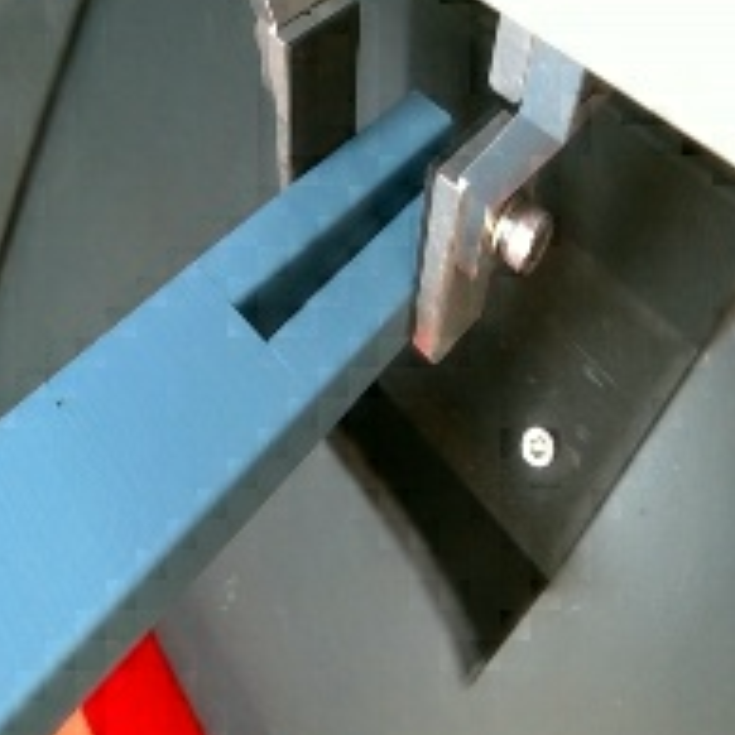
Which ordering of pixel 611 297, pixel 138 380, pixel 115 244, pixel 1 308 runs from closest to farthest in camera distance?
1. pixel 138 380
2. pixel 611 297
3. pixel 115 244
4. pixel 1 308

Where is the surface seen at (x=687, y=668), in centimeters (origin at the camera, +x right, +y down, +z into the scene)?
(9.7, 6.9, 18.3)

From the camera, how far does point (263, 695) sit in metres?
0.260

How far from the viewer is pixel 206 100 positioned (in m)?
0.284

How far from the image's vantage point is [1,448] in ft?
0.359

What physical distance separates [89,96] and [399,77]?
0.645 feet

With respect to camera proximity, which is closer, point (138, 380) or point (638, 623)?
point (138, 380)

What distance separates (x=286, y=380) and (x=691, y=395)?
0.130 metres

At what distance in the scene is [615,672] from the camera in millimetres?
193

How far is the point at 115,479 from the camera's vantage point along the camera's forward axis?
110 mm

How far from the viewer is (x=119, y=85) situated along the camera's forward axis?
315 mm

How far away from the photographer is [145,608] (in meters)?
0.106

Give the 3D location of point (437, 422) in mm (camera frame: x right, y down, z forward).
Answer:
(25, 15, 215)

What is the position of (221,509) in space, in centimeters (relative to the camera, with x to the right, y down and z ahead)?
(-2.8, 2.1, 11.3)

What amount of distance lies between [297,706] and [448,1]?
213 millimetres

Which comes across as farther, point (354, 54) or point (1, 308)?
point (1, 308)

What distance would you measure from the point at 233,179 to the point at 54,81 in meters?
0.145

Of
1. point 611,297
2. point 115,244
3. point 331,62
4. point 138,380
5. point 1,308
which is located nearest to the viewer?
point 138,380

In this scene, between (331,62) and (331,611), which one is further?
(331,611)

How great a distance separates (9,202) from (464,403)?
30.0cm

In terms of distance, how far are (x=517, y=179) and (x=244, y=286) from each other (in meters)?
0.062

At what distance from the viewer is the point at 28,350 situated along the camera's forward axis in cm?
35.1

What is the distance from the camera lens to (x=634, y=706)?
19.0 centimetres
